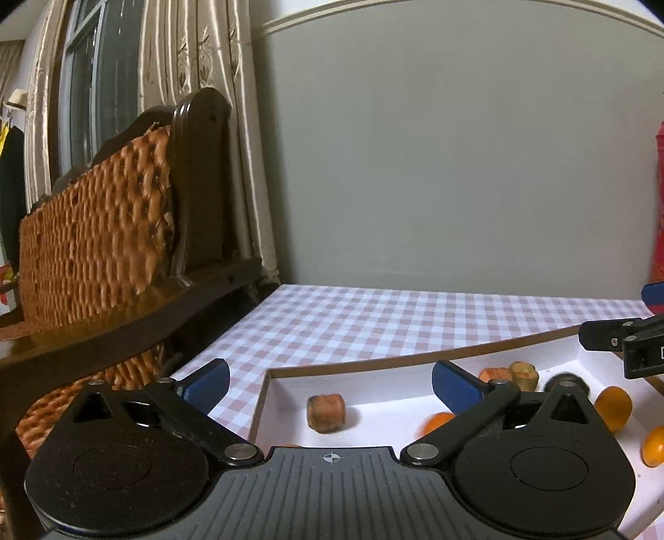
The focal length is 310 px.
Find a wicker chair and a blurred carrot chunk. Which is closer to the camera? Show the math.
Wicker chair: at (96, 232), depth: about 55.1 cm
Blurred carrot chunk: at (326, 413), depth: about 22.7 cm
Depths: 22.7 < 55.1
Answer: blurred carrot chunk
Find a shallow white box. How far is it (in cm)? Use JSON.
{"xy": [373, 362], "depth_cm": 24.8}
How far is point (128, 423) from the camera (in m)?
0.06
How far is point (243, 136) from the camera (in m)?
0.51
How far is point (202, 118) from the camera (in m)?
0.45
